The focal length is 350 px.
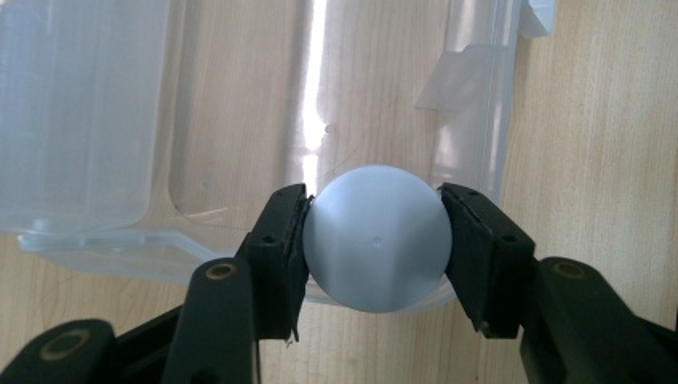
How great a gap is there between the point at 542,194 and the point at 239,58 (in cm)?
21.8

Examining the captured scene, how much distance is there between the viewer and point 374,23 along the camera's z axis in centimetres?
22.6

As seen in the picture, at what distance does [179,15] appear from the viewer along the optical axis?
23.6cm

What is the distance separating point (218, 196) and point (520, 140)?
20.2 cm

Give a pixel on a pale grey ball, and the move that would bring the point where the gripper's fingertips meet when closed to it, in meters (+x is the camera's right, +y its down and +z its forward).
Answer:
(376, 247), offset (0.000, 0.006, -0.028)

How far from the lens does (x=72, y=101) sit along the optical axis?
24.3cm

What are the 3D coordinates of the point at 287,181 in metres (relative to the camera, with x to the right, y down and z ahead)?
(-0.035, -0.007, 0.232)

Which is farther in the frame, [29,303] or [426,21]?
[29,303]

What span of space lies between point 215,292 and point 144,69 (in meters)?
0.232

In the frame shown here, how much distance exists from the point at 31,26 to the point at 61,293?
0.625ft

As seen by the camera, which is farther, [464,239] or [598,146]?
[598,146]

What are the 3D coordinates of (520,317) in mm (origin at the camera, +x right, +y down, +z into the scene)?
(40, 27, 75)

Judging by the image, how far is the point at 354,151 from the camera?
22.8cm

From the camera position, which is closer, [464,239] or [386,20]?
[464,239]

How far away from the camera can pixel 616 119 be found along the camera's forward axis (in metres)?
0.215

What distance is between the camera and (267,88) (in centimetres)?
23.2

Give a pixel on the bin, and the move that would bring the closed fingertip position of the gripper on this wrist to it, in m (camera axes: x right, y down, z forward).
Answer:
(242, 104), offset (-0.075, -0.066, 0.120)

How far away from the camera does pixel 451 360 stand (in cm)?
22.5

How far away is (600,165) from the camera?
216 mm
